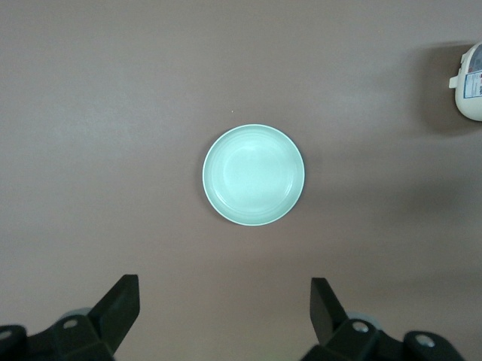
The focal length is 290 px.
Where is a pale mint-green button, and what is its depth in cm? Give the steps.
Position in the image: (253, 171)
Opposite edges: (202, 174), (303, 174)
Apparent span = 303 - 202 = 101 px
Physical span ≈ 18.2 cm
Depth = focal length · physical span / apparent span = 290 · 18.2 / 101 = 52.3 cm
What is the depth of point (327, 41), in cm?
50.2
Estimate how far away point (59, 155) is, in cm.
53.2
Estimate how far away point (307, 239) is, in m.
0.56
